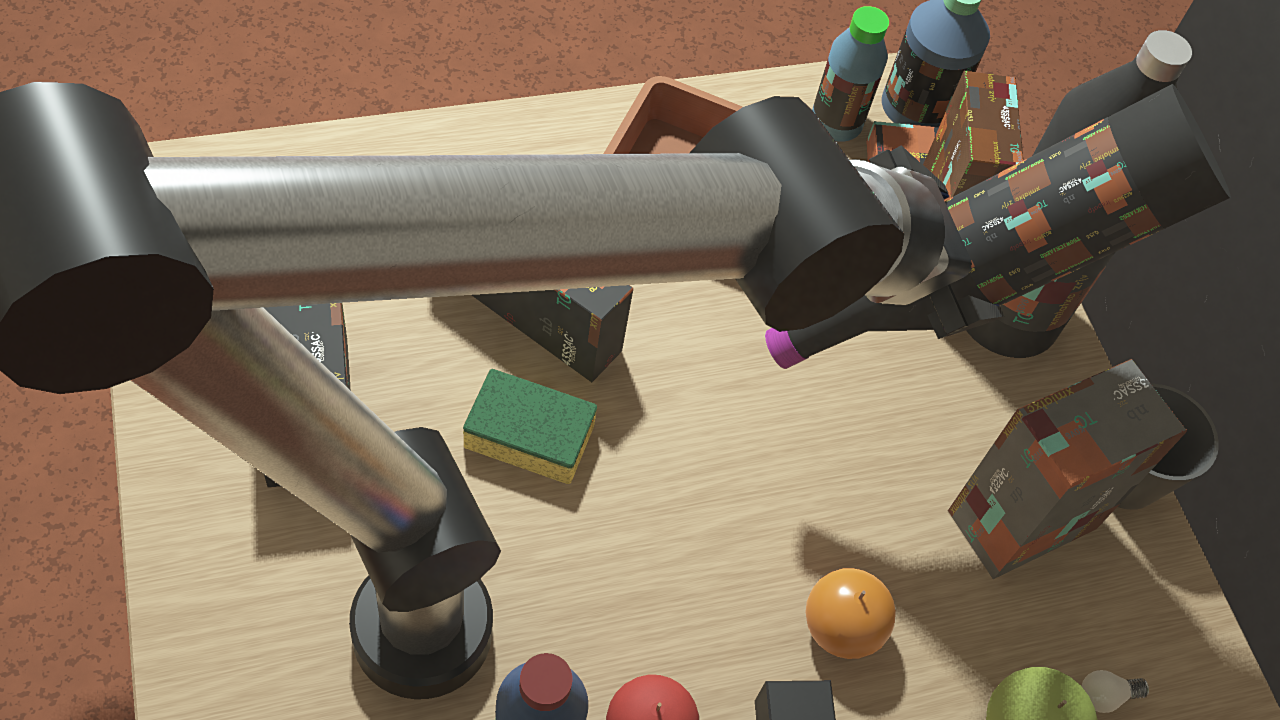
What distance separates the sponge at (x=529, y=426) from the camera?
(A) 153 cm (B) 102 cm (C) 68 cm (D) 45 cm
B
Q: distance between the bottle at (x=1053, y=216) and the spot at pixel (x=969, y=543)?
(A) 30 cm (B) 16 cm (C) 8 cm (D) 60 cm
A
camera to the bottle at (x=1053, y=216) distance pls
(A) 34 cm (B) 83 cm (C) 53 cm (D) 21 cm
B
Checking: how far is the bulb at (x=1112, y=690) from my camera right now?
(A) 187 cm (B) 96 cm
B
how much deeper in the frame is the spot at pixel (x=1027, y=120) than the spot at pixel (x=1051, y=561)
(A) 113 cm (B) 241 cm
A
